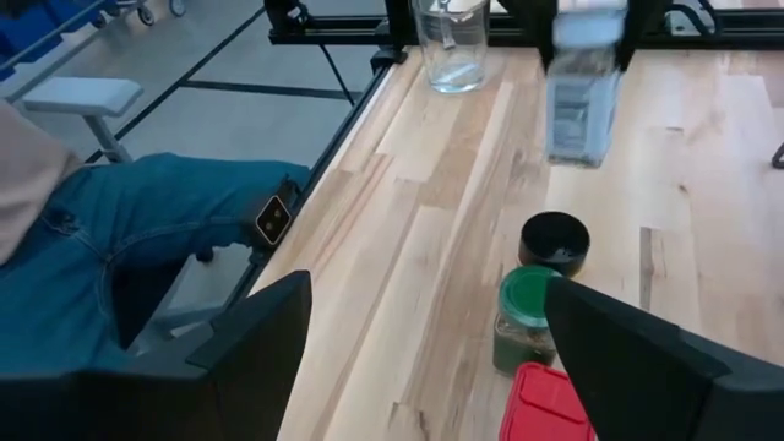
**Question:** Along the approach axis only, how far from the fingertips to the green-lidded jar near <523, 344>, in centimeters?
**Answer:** Roughly 11.8 centimeters.

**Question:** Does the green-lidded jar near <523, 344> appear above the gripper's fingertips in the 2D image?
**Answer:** No.

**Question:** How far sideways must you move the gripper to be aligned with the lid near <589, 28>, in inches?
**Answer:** 4.4 inches to the right.

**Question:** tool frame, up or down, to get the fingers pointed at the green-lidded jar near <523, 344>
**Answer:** Down.

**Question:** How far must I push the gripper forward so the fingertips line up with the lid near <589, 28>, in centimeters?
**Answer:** Roughly 18.0 centimeters.

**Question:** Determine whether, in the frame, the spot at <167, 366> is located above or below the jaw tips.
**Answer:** Below.

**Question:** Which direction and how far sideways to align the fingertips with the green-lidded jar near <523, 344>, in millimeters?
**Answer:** 74 millimeters to the right.

